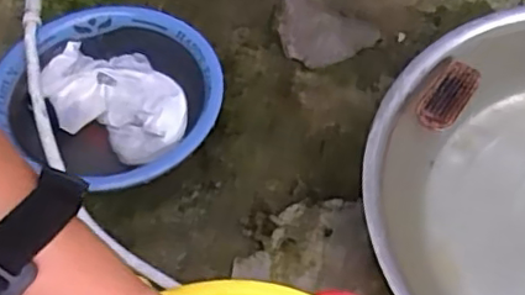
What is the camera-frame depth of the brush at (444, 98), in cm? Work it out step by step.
Edges: (464, 62), (428, 128)
True span across the line of sight ≈ 11.5 cm
Apparent span = √((464 - 428)² + (128 - 62)²) = 75 px
Focal length ≈ 690 px
Distance from the camera = focal length · true span / apparent span = 690 · 11.5 / 75 = 105.8 cm
